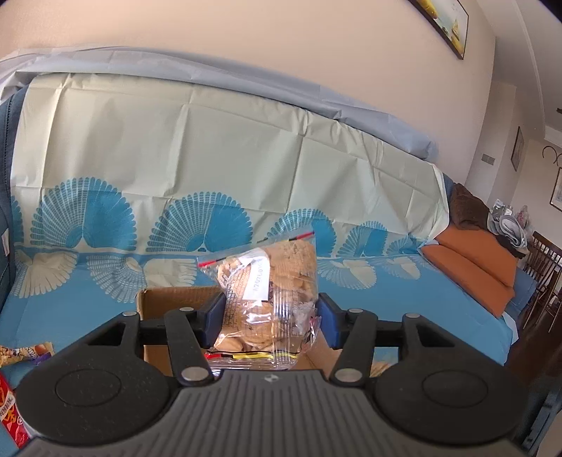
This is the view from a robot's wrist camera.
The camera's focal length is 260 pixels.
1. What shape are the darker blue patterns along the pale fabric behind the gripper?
They are shaped like open fans, with lines spreading out from the bottom.
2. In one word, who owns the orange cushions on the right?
Unknown
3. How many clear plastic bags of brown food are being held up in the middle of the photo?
Just one.
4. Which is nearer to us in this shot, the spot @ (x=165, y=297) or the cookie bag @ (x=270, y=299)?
the cookie bag
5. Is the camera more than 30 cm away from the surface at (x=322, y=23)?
yes
